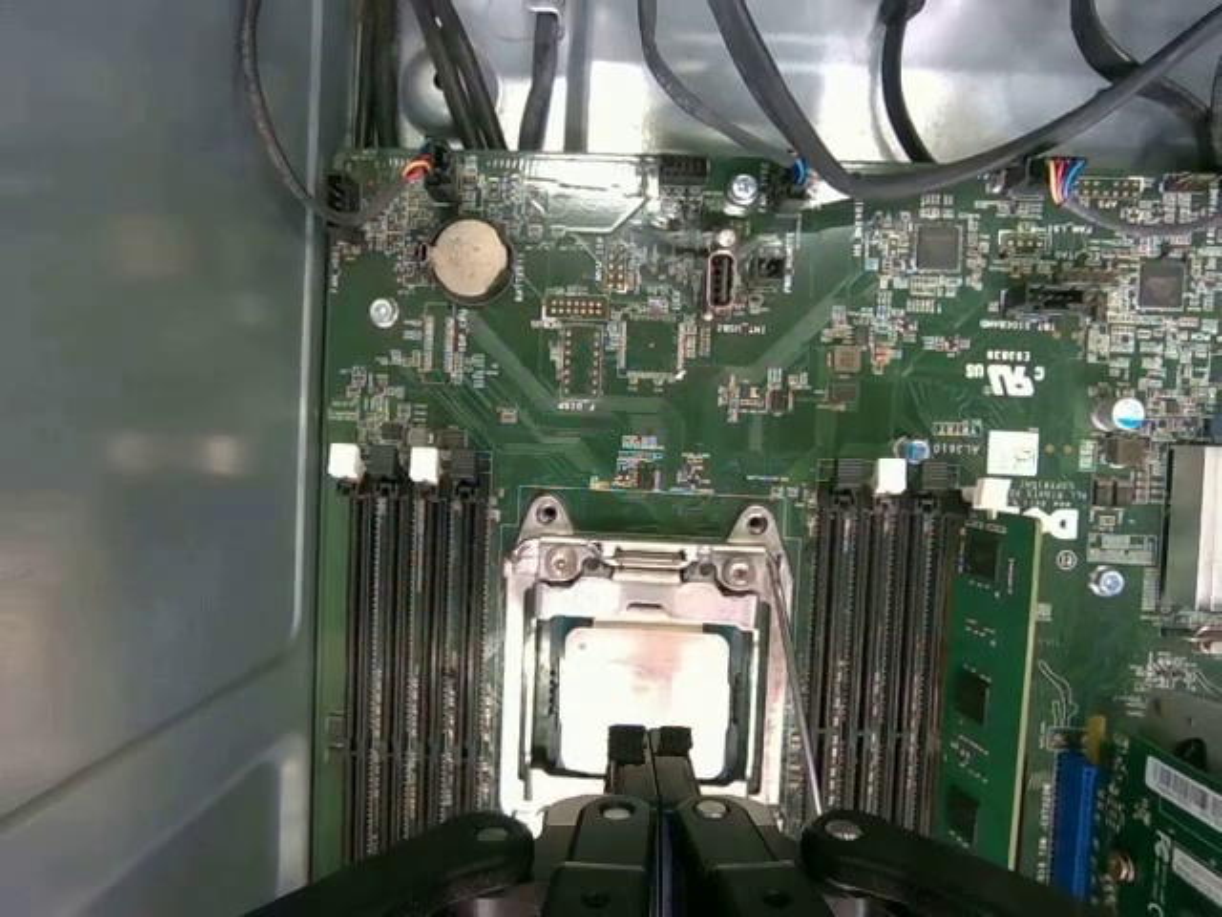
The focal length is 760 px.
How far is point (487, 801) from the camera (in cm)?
20.6
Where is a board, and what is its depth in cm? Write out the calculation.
Pixel: (913, 333)
Endpoints: (323, 511), (1163, 520)
Span in pixels = √((1163 - 323)² + (520 - 511)²) = 840 px
Actual span ≈ 22.3 cm
Depth = focal length × actual span / span in pixels = 760 × 22.3 / 840 = 20.2 cm
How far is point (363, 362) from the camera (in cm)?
20.4
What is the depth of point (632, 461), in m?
0.202
